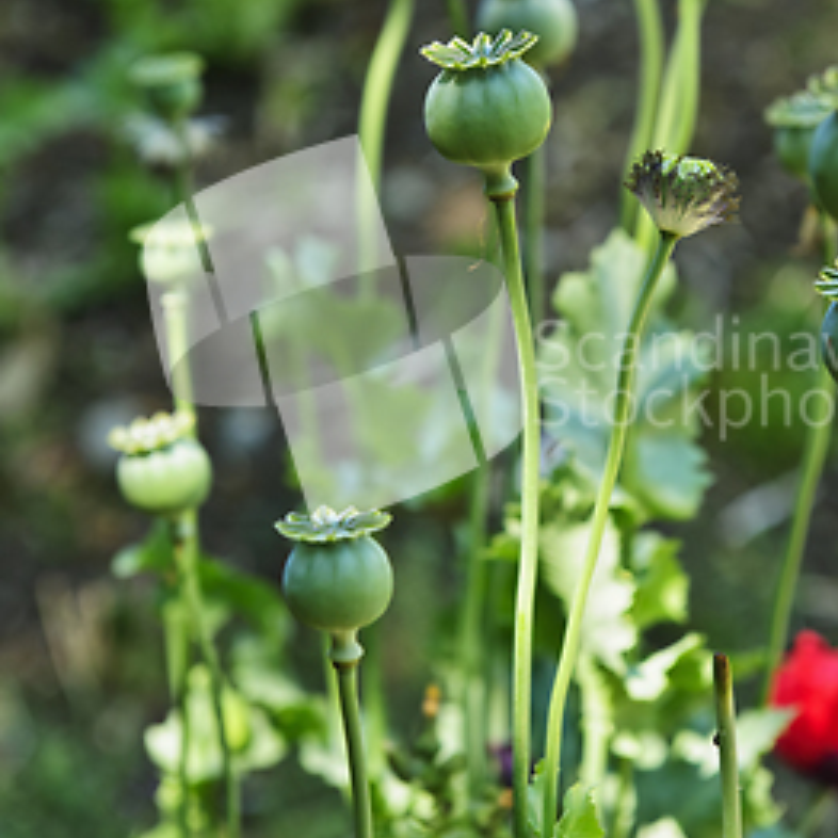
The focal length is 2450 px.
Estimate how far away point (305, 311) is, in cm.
108.6
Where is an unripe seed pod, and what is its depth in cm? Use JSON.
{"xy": [337, 567], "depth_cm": 75.3}
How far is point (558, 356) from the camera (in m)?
1.031
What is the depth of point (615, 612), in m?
0.974
